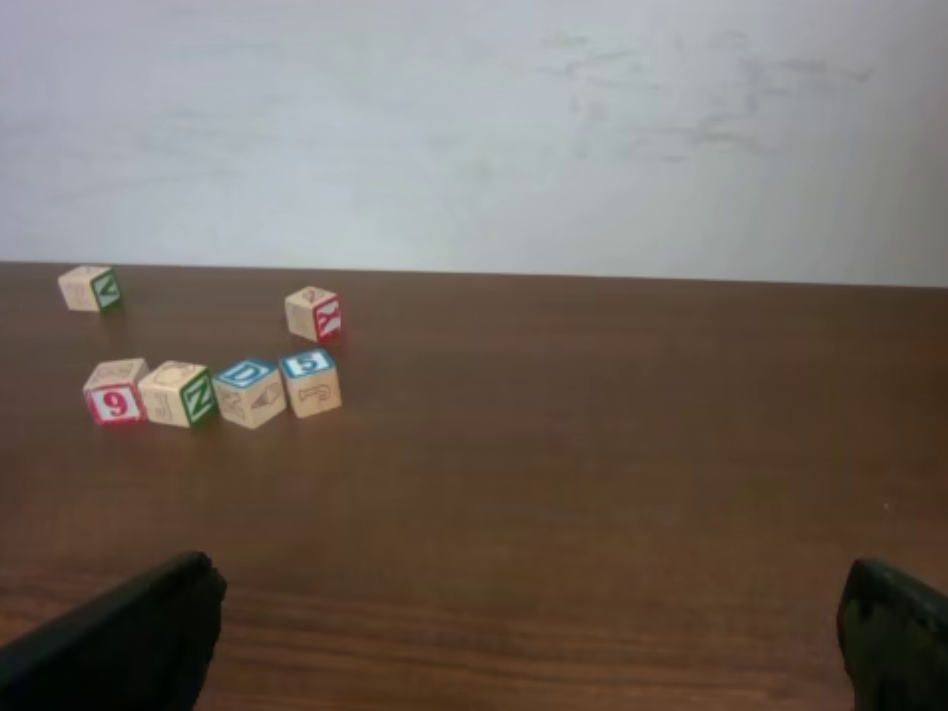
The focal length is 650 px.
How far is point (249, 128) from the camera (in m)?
0.578
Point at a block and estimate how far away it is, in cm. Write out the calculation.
Pixel: (313, 389)
Opposite edges: (304, 354), (319, 412)
Span in pixels = sqrt((319 - 304)^2 + (412 - 354)^2) = 60 px
Real span ≈ 3.9 cm
Depth = focal length * real span / span in pixels = 650 * 3.9 / 60 = 42.2 cm
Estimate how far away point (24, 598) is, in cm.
29.4
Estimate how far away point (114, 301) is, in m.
0.571
